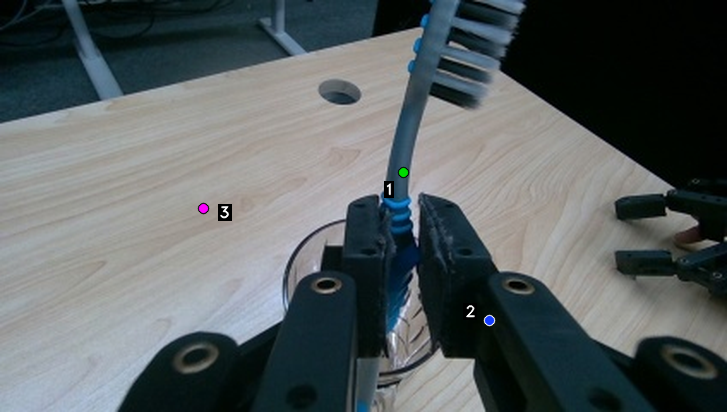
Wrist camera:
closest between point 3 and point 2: point 2
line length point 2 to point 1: 5.0 cm
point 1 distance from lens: 10.7 cm
